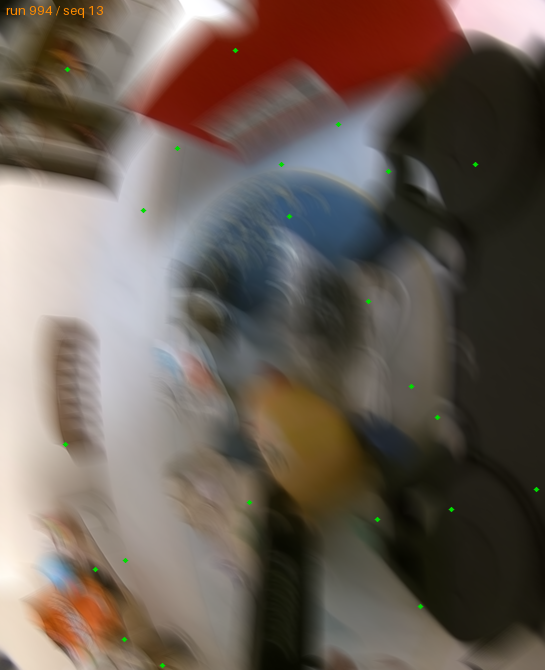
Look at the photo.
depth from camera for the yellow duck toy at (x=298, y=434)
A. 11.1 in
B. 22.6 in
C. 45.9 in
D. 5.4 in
D
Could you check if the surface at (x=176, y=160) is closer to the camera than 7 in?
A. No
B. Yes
A
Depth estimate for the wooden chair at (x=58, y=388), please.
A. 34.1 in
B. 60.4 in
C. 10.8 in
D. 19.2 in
A
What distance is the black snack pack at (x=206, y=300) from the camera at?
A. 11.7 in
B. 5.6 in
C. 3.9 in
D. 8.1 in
D
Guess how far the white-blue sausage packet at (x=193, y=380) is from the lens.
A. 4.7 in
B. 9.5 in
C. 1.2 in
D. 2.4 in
B
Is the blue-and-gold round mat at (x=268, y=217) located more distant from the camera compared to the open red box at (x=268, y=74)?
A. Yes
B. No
A
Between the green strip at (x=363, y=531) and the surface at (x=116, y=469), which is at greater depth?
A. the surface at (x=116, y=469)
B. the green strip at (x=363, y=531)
A
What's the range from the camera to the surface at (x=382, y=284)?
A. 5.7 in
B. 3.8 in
A
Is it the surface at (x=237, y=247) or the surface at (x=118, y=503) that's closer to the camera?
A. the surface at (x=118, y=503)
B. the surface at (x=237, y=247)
B
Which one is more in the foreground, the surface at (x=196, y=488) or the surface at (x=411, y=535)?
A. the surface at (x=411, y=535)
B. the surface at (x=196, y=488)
A
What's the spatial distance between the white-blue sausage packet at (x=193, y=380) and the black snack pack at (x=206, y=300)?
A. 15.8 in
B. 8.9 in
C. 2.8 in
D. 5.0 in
C
